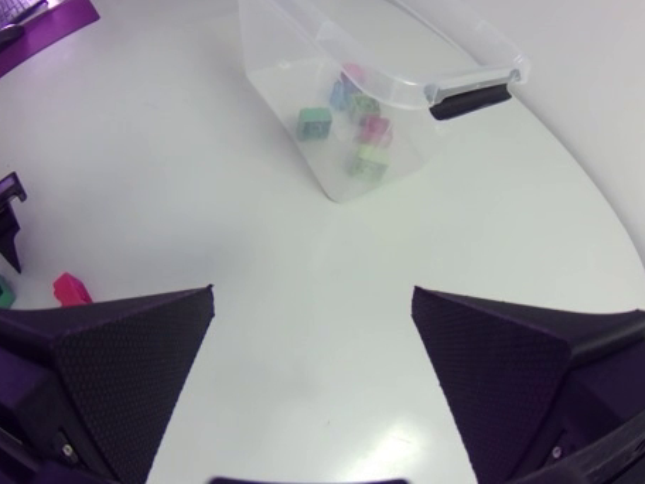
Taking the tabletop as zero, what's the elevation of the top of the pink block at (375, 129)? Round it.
0.13 m
